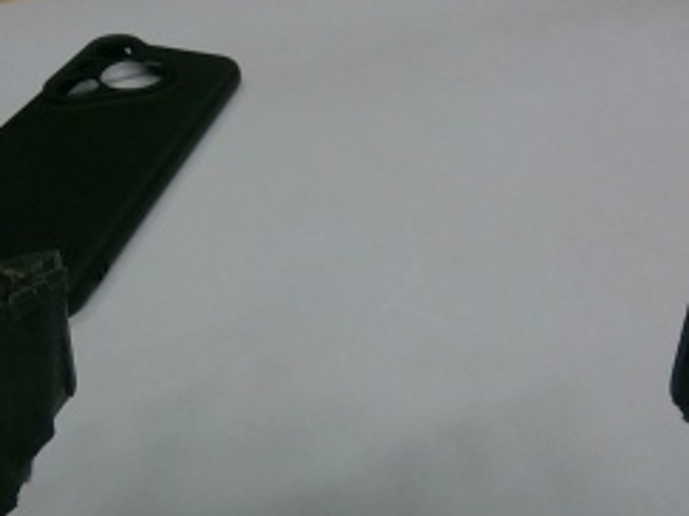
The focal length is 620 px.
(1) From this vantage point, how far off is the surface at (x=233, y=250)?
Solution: 8.4 in
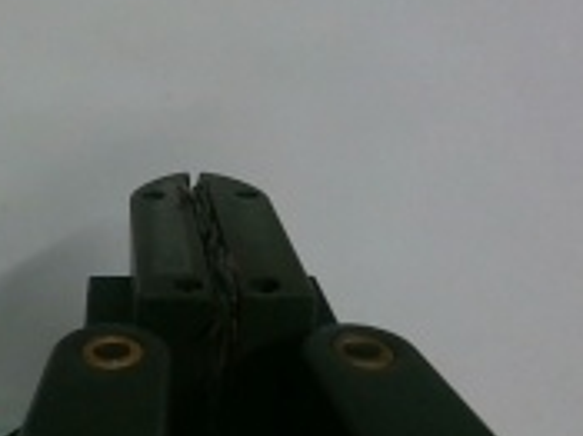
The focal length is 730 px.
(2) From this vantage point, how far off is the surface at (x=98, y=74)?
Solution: 5.8 in
